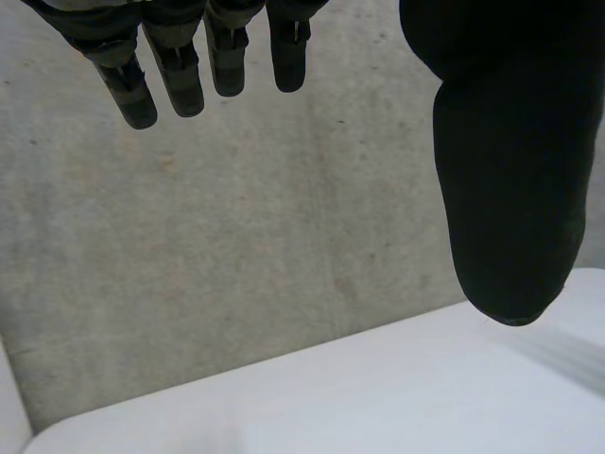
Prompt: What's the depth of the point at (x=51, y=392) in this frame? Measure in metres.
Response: About 0.638 m

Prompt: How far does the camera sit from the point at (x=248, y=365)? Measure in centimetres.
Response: About 71.6 cm

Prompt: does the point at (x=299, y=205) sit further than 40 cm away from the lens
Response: Yes

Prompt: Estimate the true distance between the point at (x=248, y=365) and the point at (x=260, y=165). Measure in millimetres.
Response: About 382 mm

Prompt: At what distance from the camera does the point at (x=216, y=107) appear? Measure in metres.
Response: About 0.649 m

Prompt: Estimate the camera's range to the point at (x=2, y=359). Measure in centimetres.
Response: About 59.4 cm

